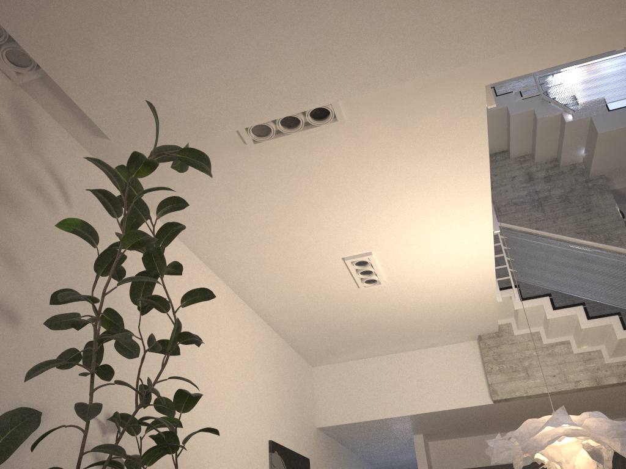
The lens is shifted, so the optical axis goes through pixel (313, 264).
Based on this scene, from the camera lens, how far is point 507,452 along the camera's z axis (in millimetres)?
4003

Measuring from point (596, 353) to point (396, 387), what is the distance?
94.0 inches

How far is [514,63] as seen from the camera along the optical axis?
3089mm

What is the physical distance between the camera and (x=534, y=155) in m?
7.54

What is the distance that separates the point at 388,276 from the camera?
5.26 meters

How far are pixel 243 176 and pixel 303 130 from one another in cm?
64

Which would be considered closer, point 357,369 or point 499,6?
point 499,6

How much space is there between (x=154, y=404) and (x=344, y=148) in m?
2.03

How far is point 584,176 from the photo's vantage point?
732 centimetres

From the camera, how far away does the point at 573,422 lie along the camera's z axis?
3.56 meters

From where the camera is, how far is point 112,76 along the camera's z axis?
2839 mm

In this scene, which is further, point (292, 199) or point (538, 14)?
point (292, 199)

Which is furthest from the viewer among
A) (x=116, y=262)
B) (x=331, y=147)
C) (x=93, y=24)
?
(x=331, y=147)

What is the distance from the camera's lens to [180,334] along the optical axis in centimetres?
257

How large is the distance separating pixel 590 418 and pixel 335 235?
232cm

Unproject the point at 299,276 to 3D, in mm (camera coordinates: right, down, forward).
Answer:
(-131, 121, 5157)

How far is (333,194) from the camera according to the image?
4061 millimetres

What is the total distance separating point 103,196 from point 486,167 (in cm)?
275

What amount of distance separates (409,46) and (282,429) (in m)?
4.30

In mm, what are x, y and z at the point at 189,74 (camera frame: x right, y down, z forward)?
(-652, -1003, 2864)

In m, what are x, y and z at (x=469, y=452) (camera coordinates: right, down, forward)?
(2.35, 2.82, 8.10)

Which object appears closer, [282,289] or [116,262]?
[116,262]

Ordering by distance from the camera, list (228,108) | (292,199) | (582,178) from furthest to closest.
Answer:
(582,178) > (292,199) > (228,108)
